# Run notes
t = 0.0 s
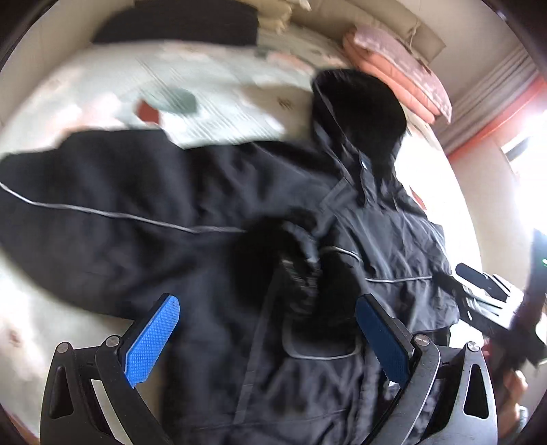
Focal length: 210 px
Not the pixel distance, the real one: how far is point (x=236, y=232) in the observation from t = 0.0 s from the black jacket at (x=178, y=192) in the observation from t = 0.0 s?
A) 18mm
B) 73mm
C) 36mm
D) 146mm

B)

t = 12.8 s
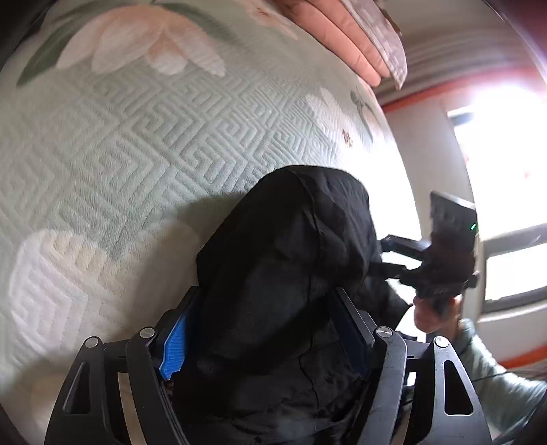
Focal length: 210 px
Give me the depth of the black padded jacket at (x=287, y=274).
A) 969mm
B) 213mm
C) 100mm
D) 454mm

C)

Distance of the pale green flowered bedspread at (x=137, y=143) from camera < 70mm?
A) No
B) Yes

A)

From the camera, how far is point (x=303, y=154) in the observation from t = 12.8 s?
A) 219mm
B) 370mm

A)

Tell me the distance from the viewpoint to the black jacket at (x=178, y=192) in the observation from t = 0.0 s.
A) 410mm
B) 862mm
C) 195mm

C)

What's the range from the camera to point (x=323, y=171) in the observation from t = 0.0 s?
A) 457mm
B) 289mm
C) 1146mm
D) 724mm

B)

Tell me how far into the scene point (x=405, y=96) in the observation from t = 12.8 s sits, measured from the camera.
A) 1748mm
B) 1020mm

B)

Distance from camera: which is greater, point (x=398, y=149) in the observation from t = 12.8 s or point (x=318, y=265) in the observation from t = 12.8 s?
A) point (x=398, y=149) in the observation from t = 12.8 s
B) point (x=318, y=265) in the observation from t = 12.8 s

A)

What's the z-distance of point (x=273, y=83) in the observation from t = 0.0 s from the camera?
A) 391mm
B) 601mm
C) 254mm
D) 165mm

A)

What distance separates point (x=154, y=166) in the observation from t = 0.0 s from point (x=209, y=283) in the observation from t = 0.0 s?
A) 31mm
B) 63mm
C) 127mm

C)

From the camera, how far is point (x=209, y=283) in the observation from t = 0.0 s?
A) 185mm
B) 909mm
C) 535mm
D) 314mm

A)

